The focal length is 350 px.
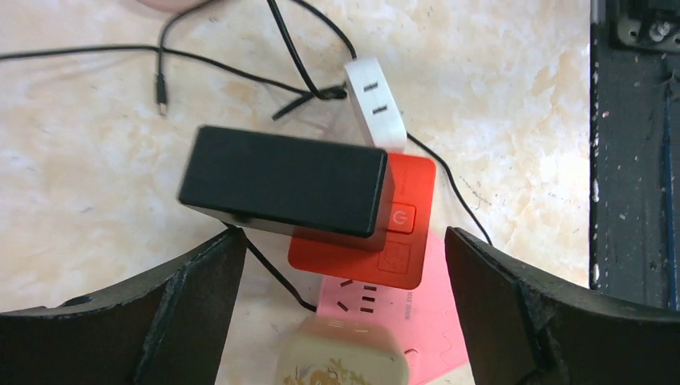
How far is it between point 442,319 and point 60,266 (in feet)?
0.78

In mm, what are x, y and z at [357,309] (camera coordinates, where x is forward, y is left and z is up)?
(200, -7, -67)

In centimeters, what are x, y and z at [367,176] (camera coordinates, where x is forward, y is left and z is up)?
(11.2, -0.7, 0.5)

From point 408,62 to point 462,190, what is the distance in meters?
0.10

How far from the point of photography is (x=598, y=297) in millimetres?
79

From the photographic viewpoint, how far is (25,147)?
0.22 metres

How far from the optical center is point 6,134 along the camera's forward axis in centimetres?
22.3

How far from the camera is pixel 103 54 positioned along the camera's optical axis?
0.24m

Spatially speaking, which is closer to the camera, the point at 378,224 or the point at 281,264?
the point at 378,224

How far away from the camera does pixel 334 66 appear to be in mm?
257

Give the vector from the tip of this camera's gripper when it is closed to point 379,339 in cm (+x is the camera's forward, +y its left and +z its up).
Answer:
(1.1, -1.6, -4.9)

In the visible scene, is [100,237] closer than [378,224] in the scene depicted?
No

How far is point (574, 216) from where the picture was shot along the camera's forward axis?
0.27 meters

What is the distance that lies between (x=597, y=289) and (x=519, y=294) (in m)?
0.23

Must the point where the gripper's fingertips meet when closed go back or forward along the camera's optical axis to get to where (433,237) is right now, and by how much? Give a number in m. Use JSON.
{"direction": "forward", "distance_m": 0.061}

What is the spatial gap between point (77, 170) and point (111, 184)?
24 mm

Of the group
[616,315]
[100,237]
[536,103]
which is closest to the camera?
[616,315]

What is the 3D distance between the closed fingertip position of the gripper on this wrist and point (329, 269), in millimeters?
16

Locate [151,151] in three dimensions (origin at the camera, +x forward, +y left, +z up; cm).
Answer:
(23.3, 13.2, 2.8)

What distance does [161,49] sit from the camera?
24.1 cm

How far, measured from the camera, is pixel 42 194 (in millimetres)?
221

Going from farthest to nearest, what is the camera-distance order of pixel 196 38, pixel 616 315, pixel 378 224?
1. pixel 196 38
2. pixel 378 224
3. pixel 616 315

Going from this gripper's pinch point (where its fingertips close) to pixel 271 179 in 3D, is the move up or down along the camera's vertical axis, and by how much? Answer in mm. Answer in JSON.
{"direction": "up", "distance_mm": 24}

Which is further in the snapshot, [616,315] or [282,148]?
[282,148]

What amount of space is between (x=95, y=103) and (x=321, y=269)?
203mm

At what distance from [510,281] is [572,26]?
0.29m

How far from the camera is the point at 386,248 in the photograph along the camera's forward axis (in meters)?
0.15
